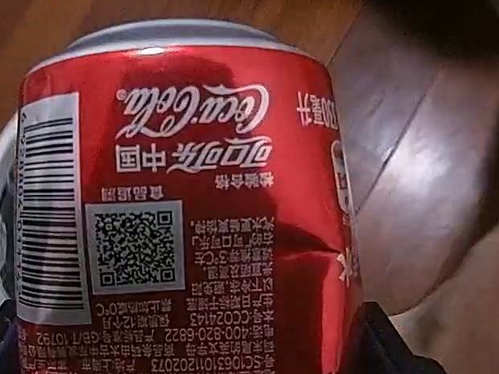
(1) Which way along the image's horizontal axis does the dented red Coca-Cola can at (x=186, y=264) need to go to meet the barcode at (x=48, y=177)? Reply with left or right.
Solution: left
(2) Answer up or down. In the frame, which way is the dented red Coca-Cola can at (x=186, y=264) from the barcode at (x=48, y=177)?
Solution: down
